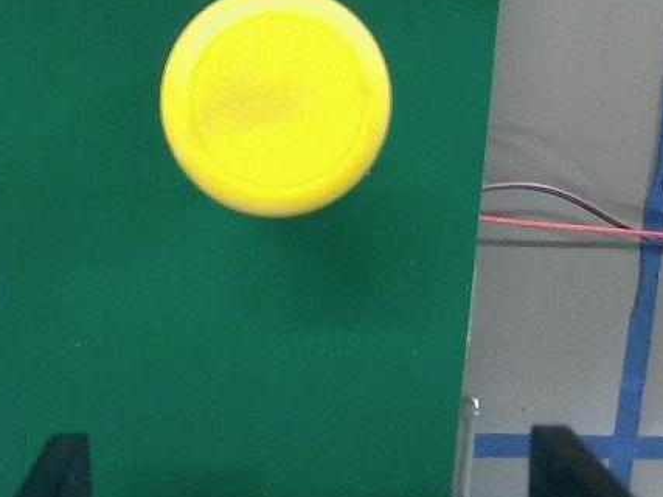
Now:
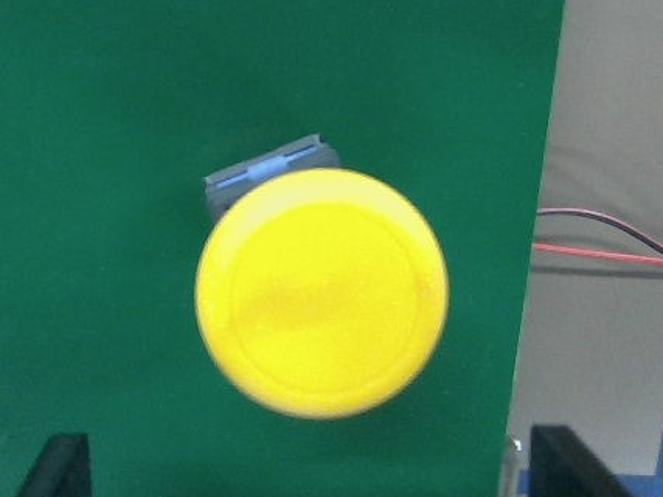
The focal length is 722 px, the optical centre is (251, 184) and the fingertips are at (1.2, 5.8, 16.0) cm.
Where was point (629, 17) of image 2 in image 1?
[571, 2]
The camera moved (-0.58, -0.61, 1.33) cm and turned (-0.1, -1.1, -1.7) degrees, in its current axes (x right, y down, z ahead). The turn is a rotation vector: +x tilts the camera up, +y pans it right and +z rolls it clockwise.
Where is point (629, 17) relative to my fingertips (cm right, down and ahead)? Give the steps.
Same point in image 1: (571, 2)
Lens distortion: small
Without the rotation = (571, 2) rotated by (0.1, 1.1, 1.7) degrees = (593, 9)
Disparity in x = 593 - 629 = -36 px
Pixels from centre = 593 - 251 = 342 px
Depth = (focal length * move right - pixels from centre * move ahead) / disparity = (722 * (-0.58) - 342 * 1.33) / (-36) = (-418.76 - 454.86) / (-36) = -873.62 / (-36) = 24.3 cm
Right of the camera = (x - centre x) * depth / focal length = (629 - 251) * 24.3 / 722 = 12.7 cm
Down from the camera = (y - centre y) * depth / focal length = (17 - 184) * 24.3 / 722 = -5.6 cm
From the fingertips = (right, down, depth) - fingertips = (12.7, -5.6, 24.3) - (1.2, 5.8, 16.0) = (11.5, -11.4, 8.3) cm
Between the fingers? no
